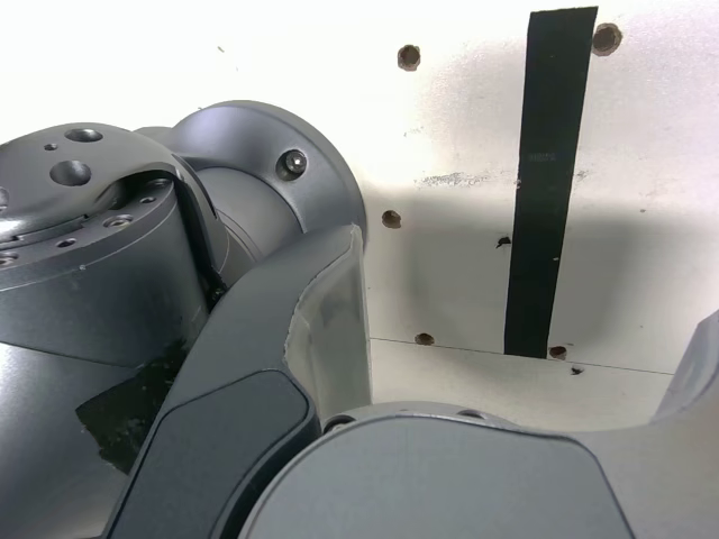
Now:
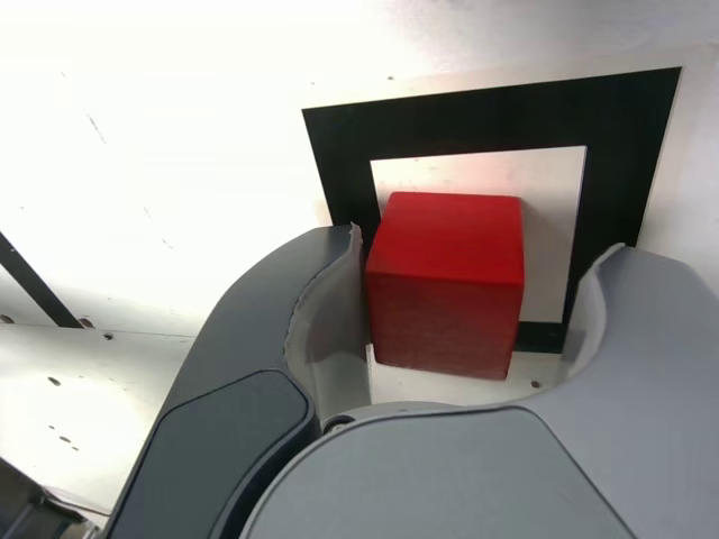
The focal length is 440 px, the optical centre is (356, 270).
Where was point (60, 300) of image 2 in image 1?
[550, 323]
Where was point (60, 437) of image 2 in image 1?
hidden
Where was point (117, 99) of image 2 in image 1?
out of view
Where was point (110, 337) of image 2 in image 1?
[577, 371]
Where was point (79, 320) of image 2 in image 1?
[549, 349]
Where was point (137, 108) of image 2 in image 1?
out of view
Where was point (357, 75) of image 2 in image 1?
out of view
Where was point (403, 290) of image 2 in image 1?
out of view
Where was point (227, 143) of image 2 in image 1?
out of view
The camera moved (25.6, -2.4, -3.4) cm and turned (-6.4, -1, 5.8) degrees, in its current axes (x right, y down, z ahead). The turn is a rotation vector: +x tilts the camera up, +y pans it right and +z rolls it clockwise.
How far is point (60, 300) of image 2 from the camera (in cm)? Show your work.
Same point in image 1: (550, 323)
Lens distortion: small
With the camera's turn undone = (550, 323) rotated by (6.4, 1, -5.8) degrees = (560, 254)
Shift in x = 560 - 60 = 500 px
Pixels from centre = 560 - 356 = 204 px
Depth = (focal length × move right - pixels from centre × move ahead) / shift = (440 × 25.6 - 204 × (-3.4)) / 500 = (11264 - (-693.6)) / 500 = 11957.6 / 500 = 23.9 cm
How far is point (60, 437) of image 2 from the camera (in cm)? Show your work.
Same point in image 1: hidden, so can't triangulate
Depth ≈ 39.1 cm
